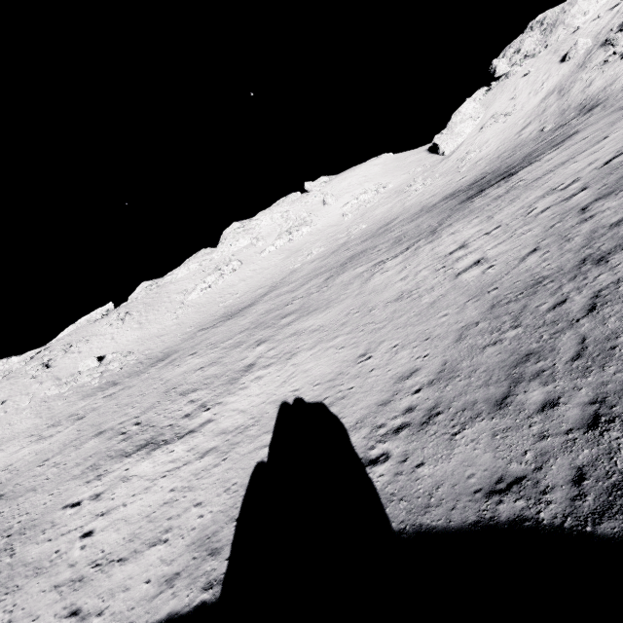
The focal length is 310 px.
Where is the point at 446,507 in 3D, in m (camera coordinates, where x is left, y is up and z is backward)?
(-3.11, -4.53, -7.20)

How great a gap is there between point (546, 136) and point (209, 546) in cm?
4886

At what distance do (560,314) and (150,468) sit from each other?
1953cm

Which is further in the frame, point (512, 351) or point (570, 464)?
point (512, 351)

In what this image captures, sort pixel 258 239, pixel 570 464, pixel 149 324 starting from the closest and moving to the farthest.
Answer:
pixel 570 464 < pixel 149 324 < pixel 258 239

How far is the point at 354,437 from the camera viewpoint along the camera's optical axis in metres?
11.2

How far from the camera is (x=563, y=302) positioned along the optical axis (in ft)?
33.3

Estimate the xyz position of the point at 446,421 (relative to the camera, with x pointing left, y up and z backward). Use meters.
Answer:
(-4.05, -3.29, -9.36)

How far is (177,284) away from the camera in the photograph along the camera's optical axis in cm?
6291

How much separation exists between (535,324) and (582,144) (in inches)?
758

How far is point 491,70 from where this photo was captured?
5931 centimetres

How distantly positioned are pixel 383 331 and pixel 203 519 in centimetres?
1143

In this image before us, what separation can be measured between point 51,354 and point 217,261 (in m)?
32.9

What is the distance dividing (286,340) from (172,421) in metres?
9.21

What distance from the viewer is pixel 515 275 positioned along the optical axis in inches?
519

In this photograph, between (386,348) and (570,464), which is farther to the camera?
(386,348)

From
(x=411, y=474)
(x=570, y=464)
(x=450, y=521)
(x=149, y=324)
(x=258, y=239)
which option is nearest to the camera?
(x=570, y=464)

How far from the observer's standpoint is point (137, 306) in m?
57.9

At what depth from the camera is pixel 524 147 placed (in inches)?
1503

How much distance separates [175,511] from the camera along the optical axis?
42.1 feet

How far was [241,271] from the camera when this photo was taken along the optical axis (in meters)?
58.3

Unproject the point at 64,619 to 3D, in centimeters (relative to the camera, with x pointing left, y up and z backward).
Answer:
(823, -1028, -1039)

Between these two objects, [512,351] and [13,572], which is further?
[13,572]
